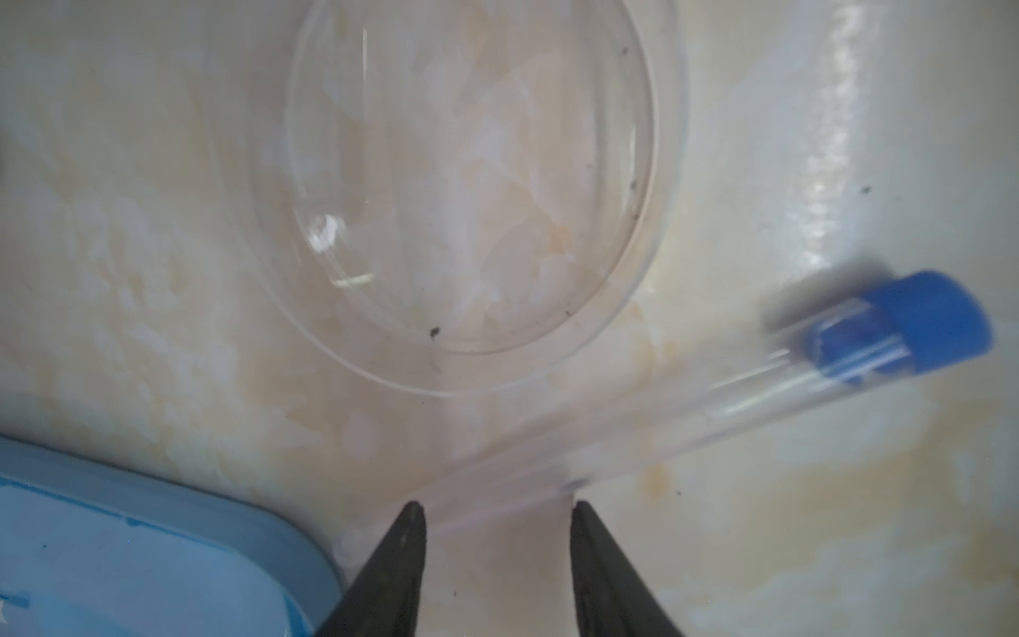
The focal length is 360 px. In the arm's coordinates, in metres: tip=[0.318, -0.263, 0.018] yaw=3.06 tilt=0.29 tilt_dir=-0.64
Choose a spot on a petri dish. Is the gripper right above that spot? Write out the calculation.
Petri dish: at (447, 147)
Spot straight below the gripper: (502, 487)
Offset right in the picture ≈ -0.013 m
Offset up in the picture ≈ 0.087 m
Picture right, in the arm's axes = (cos(yaw), sin(yaw)) = (cos(3.06), sin(3.06)) = (-0.997, 0.082)
Picture up, in the arm's axes = (-sin(yaw), cos(yaw)) = (-0.082, -0.997)
Move = offset right · picture right + offset up · picture up = -0.013 · (-0.997, 0.082) + 0.087 · (-0.082, -0.997) = (0.006, -0.088) m
New position = tip + move = (0.318, -0.263) + (0.006, -0.088) = (0.324, -0.351) m
Length of the move = √(0.006² + (-0.088)²) = 0.088 m
Lined up (within 0.02 m)? 0.088 ≥ 0.02, so no
